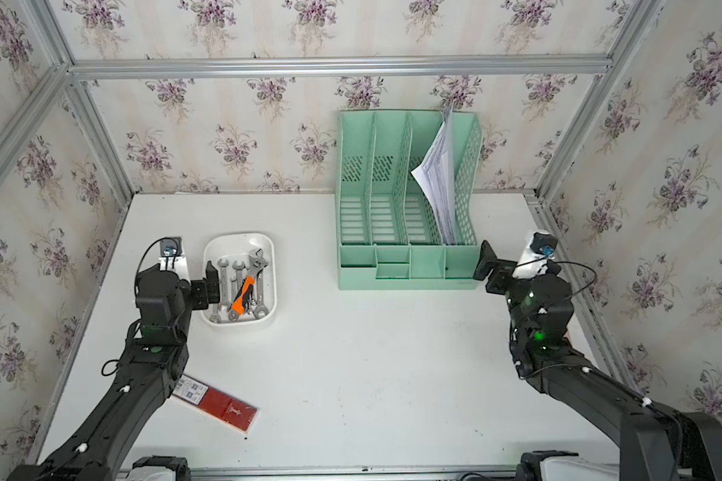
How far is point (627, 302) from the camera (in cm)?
96.3
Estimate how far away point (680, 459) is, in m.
0.47
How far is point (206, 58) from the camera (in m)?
0.97
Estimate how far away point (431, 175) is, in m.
0.90
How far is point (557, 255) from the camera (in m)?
1.13
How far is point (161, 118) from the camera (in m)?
1.08
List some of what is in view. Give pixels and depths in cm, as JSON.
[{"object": "white paper sheets", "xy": [434, 170], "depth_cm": 90.9}, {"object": "aluminium frame horizontal bar", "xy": [149, 63], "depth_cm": 97.4}]
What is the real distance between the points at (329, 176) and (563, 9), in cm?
65.1
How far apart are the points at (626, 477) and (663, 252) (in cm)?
59.6
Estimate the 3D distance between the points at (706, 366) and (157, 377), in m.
0.92
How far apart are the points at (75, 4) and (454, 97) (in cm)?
85.0
